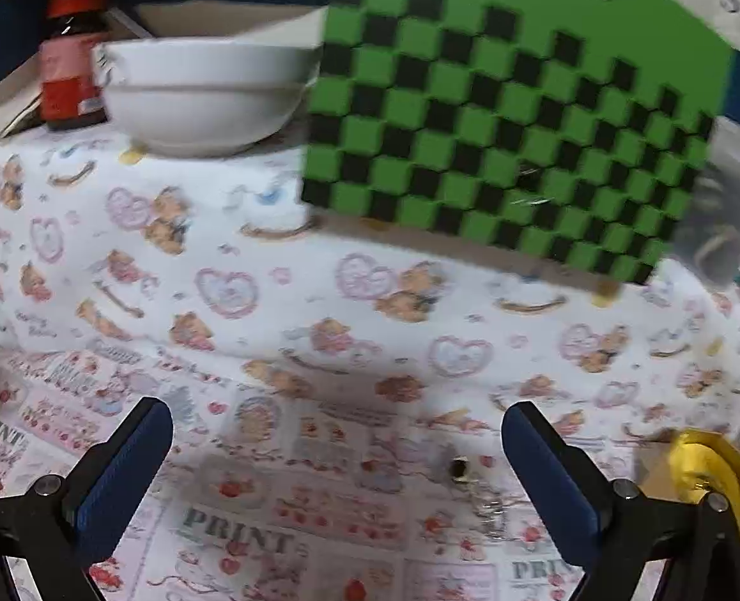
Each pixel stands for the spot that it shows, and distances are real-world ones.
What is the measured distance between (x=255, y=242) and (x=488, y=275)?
0.115 m

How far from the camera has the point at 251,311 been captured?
205 millimetres

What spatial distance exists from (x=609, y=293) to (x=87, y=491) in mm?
235

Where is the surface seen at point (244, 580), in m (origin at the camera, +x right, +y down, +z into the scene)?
(-0.053, 0.128, 0.138)

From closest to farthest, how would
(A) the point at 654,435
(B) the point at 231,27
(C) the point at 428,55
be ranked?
(C) the point at 428,55
(B) the point at 231,27
(A) the point at 654,435

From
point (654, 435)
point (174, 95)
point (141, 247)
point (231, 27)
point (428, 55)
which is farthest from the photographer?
point (654, 435)

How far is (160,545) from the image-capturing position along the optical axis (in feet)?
0.456

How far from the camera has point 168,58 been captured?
12.1cm

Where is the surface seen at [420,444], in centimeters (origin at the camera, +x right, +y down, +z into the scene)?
(3.3, 9.0, 23.4)

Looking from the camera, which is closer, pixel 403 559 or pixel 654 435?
pixel 403 559

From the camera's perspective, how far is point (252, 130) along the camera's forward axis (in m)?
0.170

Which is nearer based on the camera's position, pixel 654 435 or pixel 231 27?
pixel 231 27

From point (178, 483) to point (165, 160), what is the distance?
0.167 metres

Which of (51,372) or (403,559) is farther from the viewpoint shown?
(51,372)

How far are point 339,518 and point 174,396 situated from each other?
125 millimetres

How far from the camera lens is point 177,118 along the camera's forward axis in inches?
5.72

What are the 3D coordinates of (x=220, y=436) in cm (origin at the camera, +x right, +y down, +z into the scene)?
(-8.5, 7.9, 20.5)

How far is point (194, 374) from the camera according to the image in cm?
23.8

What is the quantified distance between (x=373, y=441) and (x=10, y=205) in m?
0.287

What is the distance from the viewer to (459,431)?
248 mm

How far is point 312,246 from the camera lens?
0.182 m

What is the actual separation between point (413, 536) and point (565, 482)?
13.8 cm

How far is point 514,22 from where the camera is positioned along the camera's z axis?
0.336 ft
